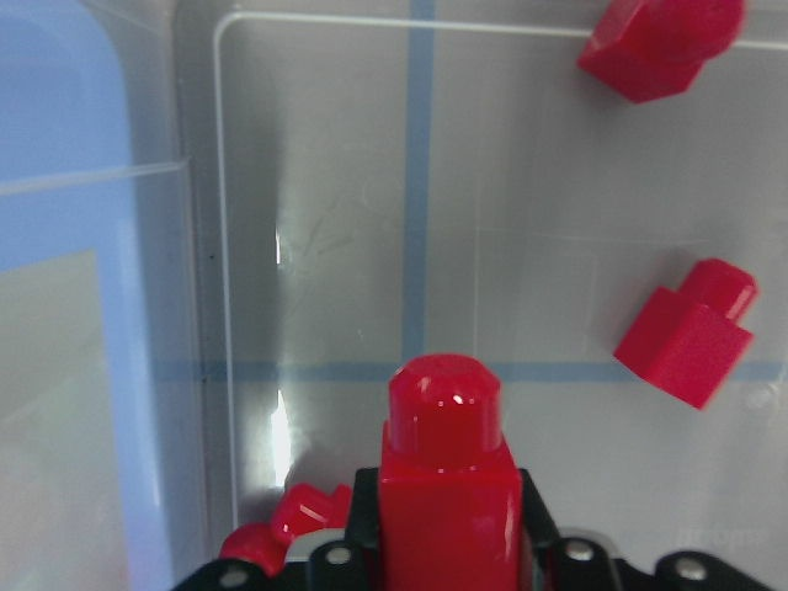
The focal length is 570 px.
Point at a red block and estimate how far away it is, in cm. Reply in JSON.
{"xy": [685, 344], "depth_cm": 22.2}
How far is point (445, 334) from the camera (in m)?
0.255
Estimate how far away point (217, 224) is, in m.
0.238
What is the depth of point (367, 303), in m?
0.250
